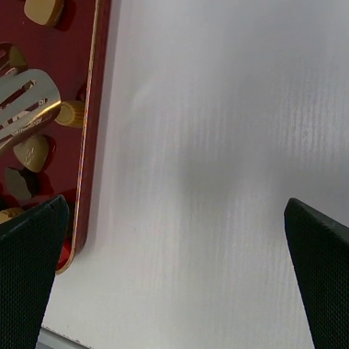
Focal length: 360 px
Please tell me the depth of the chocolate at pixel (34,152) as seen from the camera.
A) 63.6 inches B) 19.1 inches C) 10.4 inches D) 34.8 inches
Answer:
C)
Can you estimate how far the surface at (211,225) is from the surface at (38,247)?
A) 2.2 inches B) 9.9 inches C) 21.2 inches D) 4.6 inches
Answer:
D)
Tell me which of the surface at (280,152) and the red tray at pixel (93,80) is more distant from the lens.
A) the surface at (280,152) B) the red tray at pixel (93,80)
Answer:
B)
